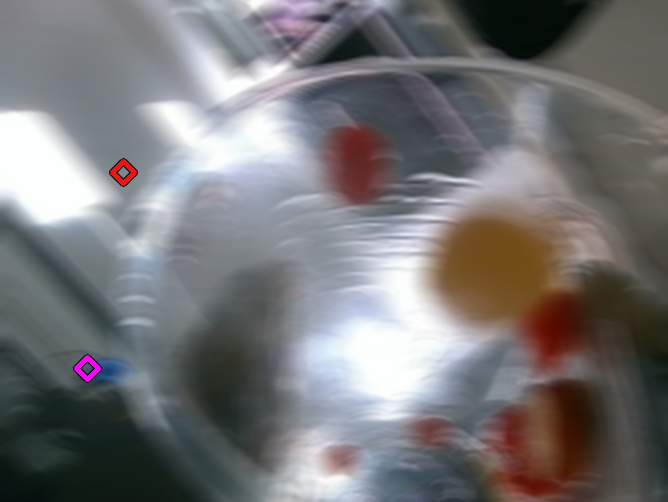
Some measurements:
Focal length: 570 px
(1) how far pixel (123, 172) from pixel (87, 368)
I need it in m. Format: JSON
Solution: {"estimate_m": 0.95}
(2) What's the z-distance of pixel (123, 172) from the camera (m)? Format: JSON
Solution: {"estimate_m": 2.66}
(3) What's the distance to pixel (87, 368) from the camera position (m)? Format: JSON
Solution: {"estimate_m": 2.77}
